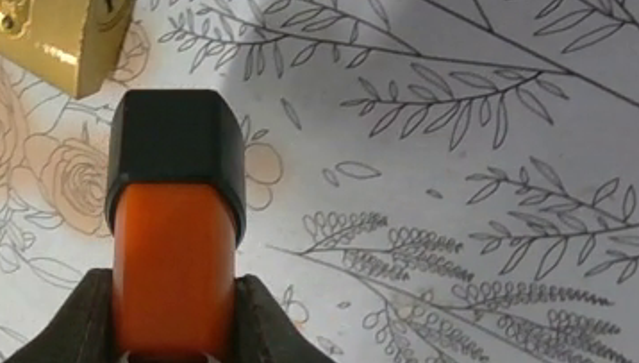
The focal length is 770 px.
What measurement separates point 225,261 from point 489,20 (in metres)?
0.067

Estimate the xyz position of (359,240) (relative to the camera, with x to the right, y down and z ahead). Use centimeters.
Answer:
(0.8, 1.3, 17.1)

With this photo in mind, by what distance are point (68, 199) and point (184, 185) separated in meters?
0.093

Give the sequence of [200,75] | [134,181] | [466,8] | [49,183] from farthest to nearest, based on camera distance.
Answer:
1. [49,183]
2. [200,75]
3. [466,8]
4. [134,181]

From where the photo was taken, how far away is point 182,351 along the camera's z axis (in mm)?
110

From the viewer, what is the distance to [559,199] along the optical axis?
15.3 cm

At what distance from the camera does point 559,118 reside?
0.148 metres

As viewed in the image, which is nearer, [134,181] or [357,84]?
[134,181]

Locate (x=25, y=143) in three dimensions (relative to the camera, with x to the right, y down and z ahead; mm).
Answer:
(-79, -10, 197)

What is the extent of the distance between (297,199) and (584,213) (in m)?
0.057

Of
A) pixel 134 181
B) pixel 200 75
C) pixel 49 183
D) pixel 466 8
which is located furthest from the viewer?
pixel 49 183

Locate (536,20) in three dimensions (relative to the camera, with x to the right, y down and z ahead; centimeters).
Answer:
(3.7, -2.8, 14.4)

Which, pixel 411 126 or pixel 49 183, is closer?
pixel 411 126

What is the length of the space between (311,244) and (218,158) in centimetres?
6.0

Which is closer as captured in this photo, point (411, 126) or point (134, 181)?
point (134, 181)

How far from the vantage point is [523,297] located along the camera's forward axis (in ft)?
0.532

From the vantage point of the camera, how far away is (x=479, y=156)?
0.156 meters

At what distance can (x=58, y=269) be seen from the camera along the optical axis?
0.208 metres

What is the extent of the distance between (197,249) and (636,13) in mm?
83

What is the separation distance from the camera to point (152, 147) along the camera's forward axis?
11.8 cm

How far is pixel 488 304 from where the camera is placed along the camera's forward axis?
16.5 centimetres

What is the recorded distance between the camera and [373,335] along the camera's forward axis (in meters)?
0.178

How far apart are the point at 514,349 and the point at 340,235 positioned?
0.042 meters
